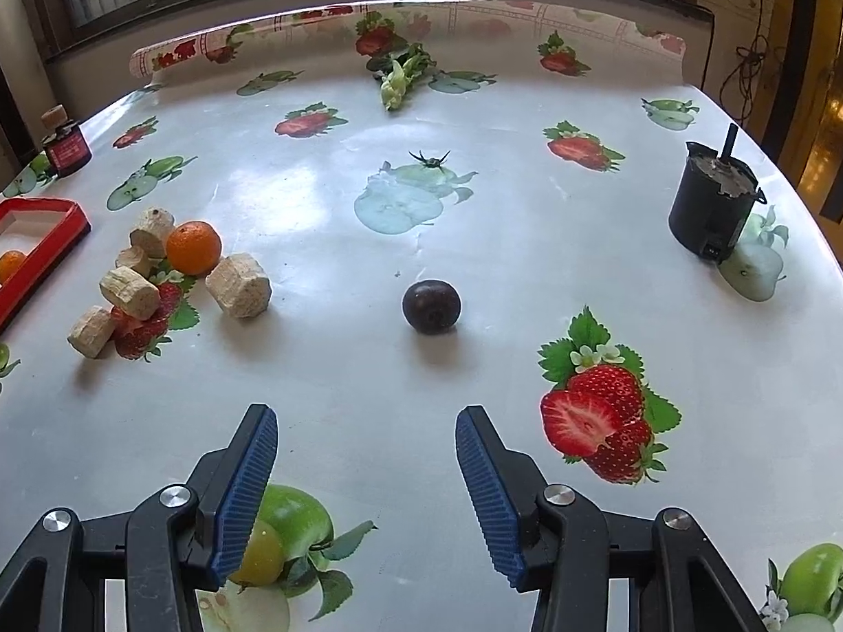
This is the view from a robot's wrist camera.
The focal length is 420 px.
Input: Ignore everything else; how wide is the dark plum at x=431, y=304? Use a full sentence.
Output: The true width of the dark plum at x=431, y=304 is 2.9 cm.
Input: What's the camera's distance to the dark plum at x=431, y=304? Use a full sentence.
Output: The depth of the dark plum at x=431, y=304 is 19.9 cm.
